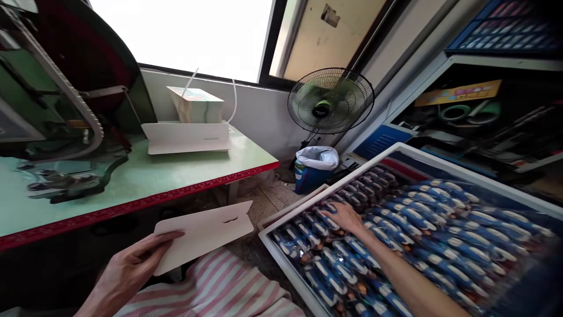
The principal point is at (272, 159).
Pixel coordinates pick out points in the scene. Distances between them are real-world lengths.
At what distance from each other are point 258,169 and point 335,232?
1.688 ft

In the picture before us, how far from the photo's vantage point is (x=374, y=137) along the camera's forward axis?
3.631ft

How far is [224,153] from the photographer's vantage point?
1.727 feet

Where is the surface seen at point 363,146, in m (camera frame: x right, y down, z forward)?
(0.773, -0.141, 1.173)

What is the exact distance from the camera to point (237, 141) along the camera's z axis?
1.979 feet

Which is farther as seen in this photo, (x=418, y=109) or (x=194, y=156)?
(x=418, y=109)

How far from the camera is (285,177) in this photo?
1543 mm

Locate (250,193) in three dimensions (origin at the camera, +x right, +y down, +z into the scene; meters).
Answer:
(-0.198, 0.416, 1.258)

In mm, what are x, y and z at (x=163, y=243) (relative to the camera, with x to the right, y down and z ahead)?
(-214, 218, 269)

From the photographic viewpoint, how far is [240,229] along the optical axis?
41.4 cm

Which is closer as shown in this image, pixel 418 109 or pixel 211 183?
pixel 211 183

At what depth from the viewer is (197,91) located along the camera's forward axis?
60.2 cm

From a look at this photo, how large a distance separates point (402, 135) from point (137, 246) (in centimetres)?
141.5

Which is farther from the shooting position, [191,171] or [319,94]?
[319,94]

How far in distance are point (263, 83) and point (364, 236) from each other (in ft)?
3.575

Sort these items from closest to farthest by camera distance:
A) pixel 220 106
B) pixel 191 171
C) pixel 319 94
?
pixel 191 171
pixel 220 106
pixel 319 94

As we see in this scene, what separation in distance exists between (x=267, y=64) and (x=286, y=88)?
24.0cm

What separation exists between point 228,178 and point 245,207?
13.4 centimetres

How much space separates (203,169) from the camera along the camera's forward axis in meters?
0.429

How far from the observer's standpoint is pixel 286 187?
4.657 feet

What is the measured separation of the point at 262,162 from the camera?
510mm

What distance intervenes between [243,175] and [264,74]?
2.777 ft

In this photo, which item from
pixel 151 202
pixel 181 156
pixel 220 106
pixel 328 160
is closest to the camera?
pixel 151 202
